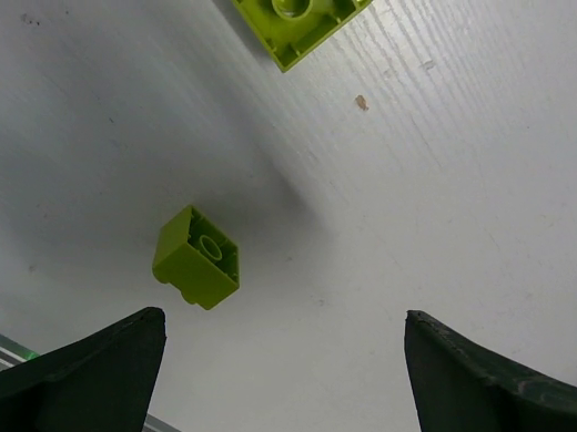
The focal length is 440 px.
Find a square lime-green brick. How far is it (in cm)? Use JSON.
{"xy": [196, 259], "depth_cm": 17.4}
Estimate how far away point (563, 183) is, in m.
0.21
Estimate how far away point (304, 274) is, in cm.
22.3
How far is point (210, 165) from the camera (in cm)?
18.3
